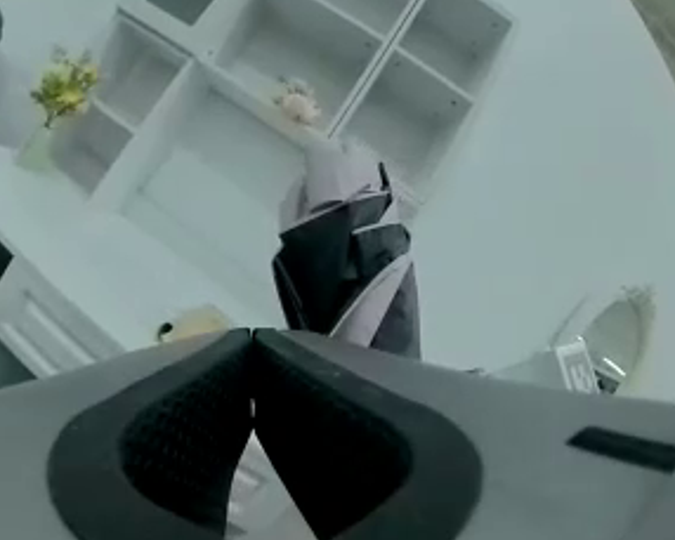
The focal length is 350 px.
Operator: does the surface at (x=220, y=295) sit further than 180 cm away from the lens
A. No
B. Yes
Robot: A
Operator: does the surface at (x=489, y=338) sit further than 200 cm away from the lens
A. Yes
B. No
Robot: B
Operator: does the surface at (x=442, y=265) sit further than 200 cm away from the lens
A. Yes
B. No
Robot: B
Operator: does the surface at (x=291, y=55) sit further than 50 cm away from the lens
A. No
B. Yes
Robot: B
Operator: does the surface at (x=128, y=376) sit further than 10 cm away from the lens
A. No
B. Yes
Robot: A
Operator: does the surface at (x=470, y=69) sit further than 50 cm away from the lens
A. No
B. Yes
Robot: B
